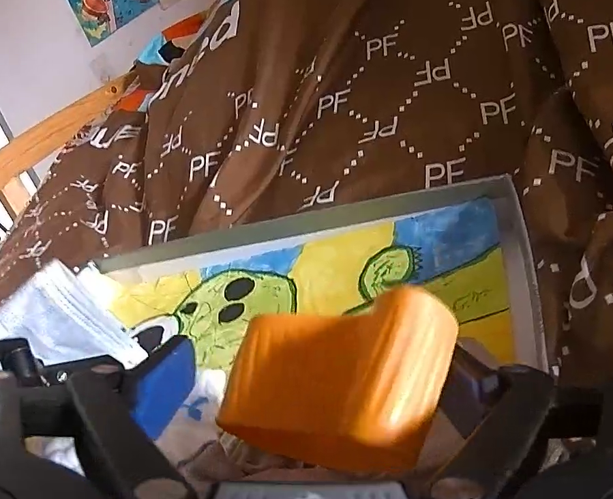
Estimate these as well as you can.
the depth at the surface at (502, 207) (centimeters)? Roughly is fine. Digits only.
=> 28
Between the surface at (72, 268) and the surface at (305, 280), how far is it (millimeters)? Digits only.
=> 234
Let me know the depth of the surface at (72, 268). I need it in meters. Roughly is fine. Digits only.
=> 0.43
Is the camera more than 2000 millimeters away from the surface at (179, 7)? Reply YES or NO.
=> NO
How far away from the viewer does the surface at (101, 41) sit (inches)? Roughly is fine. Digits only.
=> 44
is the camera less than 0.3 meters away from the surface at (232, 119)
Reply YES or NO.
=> NO
